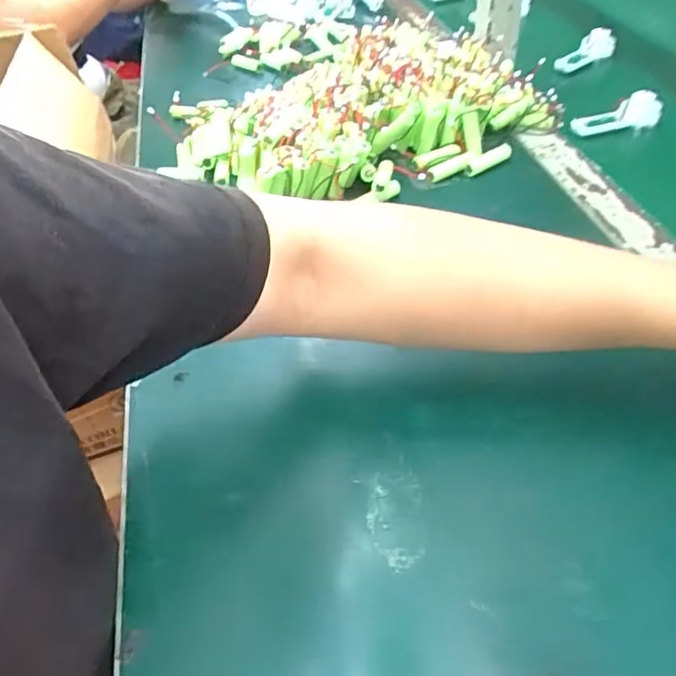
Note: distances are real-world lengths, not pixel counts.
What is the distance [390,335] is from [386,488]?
9.0cm

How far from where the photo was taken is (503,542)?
31.0 cm

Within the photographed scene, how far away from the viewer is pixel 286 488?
1.124 ft

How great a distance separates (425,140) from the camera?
57.4cm

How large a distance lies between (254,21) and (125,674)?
0.91 m

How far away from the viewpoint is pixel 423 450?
35.6 centimetres

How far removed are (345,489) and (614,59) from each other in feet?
2.41

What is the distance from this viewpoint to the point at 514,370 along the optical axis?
396mm

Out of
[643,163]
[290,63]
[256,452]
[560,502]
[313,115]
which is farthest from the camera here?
[290,63]

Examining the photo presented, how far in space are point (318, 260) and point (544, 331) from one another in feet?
0.44

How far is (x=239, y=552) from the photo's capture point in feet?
1.05

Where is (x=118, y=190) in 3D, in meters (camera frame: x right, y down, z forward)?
(-0.090, -0.060, 0.233)

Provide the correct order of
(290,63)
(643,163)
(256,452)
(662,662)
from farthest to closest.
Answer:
(290,63) > (643,163) > (256,452) > (662,662)

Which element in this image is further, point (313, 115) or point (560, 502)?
point (313, 115)

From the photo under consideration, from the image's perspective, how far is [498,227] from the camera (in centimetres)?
32.4

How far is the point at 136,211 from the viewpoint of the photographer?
0.771 ft

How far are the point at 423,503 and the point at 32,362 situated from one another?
217mm

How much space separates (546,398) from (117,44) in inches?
58.20

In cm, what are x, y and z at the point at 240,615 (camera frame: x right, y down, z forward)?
(-5.1, 14.4, 29.7)

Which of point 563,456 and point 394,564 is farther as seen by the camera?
point 563,456

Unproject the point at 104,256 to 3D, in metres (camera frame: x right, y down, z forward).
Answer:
(-0.091, -0.032, 0.224)

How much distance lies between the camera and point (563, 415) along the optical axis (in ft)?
1.21
